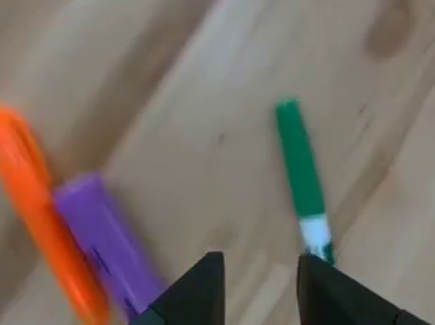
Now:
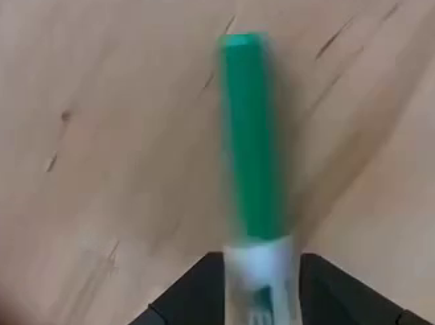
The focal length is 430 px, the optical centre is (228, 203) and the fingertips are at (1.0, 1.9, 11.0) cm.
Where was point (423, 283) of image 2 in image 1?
[416, 265]
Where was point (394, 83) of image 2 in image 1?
[394, 134]
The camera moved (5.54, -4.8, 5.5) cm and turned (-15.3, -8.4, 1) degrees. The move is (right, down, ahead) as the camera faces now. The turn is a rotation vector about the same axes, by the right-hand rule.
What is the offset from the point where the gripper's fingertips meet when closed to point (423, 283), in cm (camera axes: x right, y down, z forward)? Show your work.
Same point in image 1: (416, 265)
Lens distortion: small
Without the rotation = (416, 265) rotated by (15.3, 8.4, -1) degrees = (497, 145)
Parallax in y = 145 − 283 = -138 px
Pixels from centre = 145 − 203 = -58 px
Depth = (focal length × move down − pixels from centre × move ahead) / parallax = (430 × (-4.8) − (-58) × 5.5) / (-138) = (-2064 − (-319)) / (-138) = -1745 / (-138) = 12.6 cm
Right of the camera = (x − centre x) × depth / focal length = (423 − 228) × 12.6 / 430 = 5.7 cm
Down from the camera = (y − centre y) × depth / focal length = (283 − 203) × 12.6 / 430 = 2.3 cm
Offset = (right, down, depth) − fingertips = (5.7, 2.3, 12.6) − (1.0, 1.9, 11.0) = (4.7, 0.4, 1.6) cm
Between the fingers? maybe
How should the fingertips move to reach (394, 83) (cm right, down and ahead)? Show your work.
Same point in image 1: (394, 134)
Lens distortion: small
Without the rotation = (394, 134) rotated by (15.3, 8.4, -1) degrees = (488, -7)
Parallax in x = 488 − 394 = 94 px
Pixels from centre = 488 − 228 = 260 px
Depth = (focal length × move right − pixels from centre × move ahead) / parallax = (430 × 5.54 − 260 × 5.5) / 94 = (2382.2 − 1430) / 94 = 952.2 / 94 = 10.1 cm
Right of the camera = (x − centre x) × depth / focal length = (394 − 228) × 10.1 / 430 = 3.9 cm
Down from the camera = (y − centre y) × depth / focal length = (83 − 203) × 10.1 / 430 = -2.8 cm
Offset = (right, down, depth) − fingertips = (3.9, -2.8, 10.1) − (1.0, 1.9, 11.0) = (2.9, -4.7, -0.9) cm
Between the fingers? no
